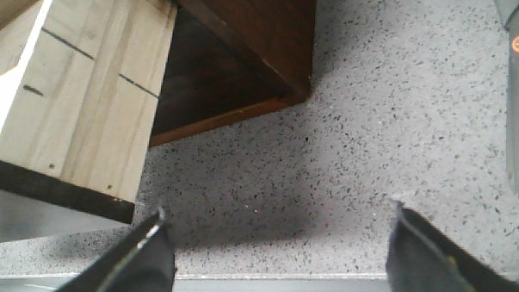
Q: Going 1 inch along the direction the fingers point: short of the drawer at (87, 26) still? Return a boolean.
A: True
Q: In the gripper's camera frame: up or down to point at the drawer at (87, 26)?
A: For the jaws to point directly at the drawer at (87, 26), the camera frame direction is up.
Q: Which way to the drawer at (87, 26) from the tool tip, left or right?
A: The drawer at (87, 26) lies to the gripper's left.
